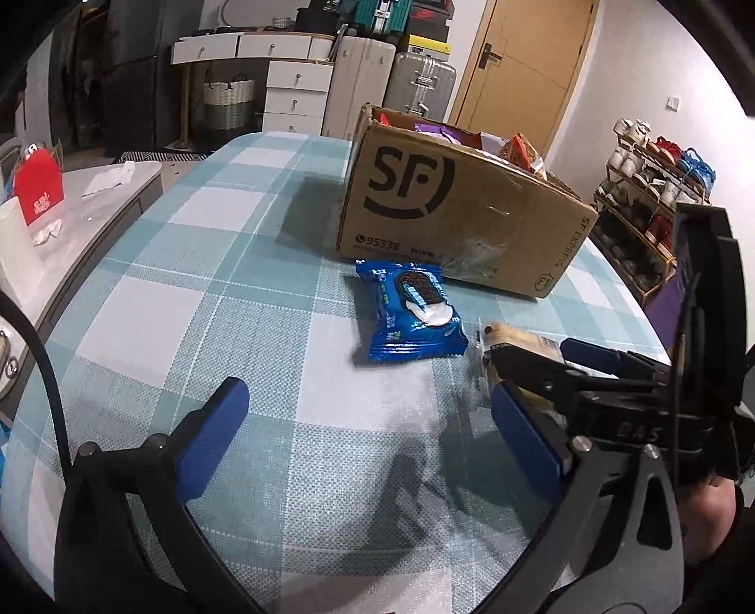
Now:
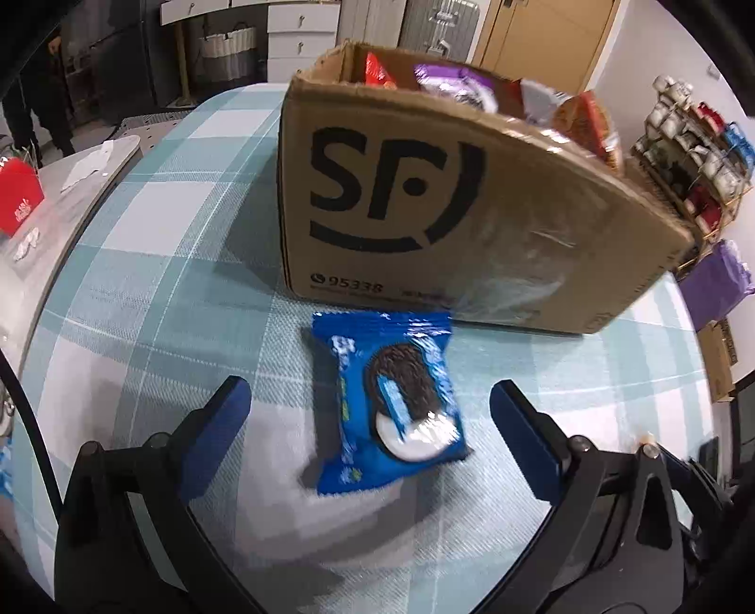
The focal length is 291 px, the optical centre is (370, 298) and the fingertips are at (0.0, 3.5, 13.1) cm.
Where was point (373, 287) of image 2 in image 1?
[393, 245]
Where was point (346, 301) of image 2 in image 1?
[376, 256]
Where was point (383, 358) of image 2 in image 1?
[405, 276]
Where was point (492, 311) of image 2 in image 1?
[466, 267]
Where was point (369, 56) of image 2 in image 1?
[382, 115]
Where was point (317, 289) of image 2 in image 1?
[357, 248]
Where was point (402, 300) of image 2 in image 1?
[410, 256]
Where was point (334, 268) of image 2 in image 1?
[372, 231]
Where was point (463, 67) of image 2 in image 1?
[442, 126]
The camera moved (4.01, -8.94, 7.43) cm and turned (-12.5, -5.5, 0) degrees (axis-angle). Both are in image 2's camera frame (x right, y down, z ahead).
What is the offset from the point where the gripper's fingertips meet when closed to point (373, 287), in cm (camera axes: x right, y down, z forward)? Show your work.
In image 1: (393, 245)
Lens distortion: small
Without the rotation = (393, 245) rotated by (12.5, 5.5, 0) degrees = (424, 174)
Disparity in y = 174 − 287 = -113 px
Pixels from centre = 174 − 298 = -124 px
Depth = (focal length × move down − pixels from centre × move ahead) / disparity = (291 × (-8.94) − (-124) × 7.43) / (-113) = (-2601.54 − (-921.32)) / (-113) = -1680.22 / (-113) = 14.9 cm
Right of the camera = (x − centre x) × depth / focal length = (373 − 370) × 14.9 / 291 = 0.2 cm
Down from the camera = (y − centre y) × depth / focal length = (287 − 298) × 14.9 / 291 = -0.6 cm
Offset = (right, down, depth) − fingertips = (0.2, -0.6, 14.9) − (0.0, 3.5, 13.1) = (0.2, -4.1, 1.8) cm
Between the fingers? no
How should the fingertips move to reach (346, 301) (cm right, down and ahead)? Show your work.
In image 1: (376, 256)
Lens distortion: small
Without the rotation = (376, 256) rotated by (12.5, 5.5, 0) degrees = (405, 187)
Disparity in y = 187 − 301 = -114 px
Pixels from centre = 187 − 298 = -111 px
Depth = (focal length × move down − pixels from centre × move ahead) / disparity = (291 × (-8.94) − (-111) × 7.43) / (-114) = (-2601.54 − (-824.73)) / (-114) = -1776.81 / (-114) = 15.6 cm
Right of the camera = (x − centre x) × depth / focal length = (346 − 370) × 15.6 / 291 = -1.3 cm
Down from the camera = (y − centre y) × depth / focal length = (301 − 298) × 15.6 / 291 = 0.2 cm
Offset = (right, down, depth) − fingertips = (-1.3, 0.2, 15.6) − (0.0, 3.5, 13.1) = (-1.3, -3.3, 2.5) cm
Between the fingers? no
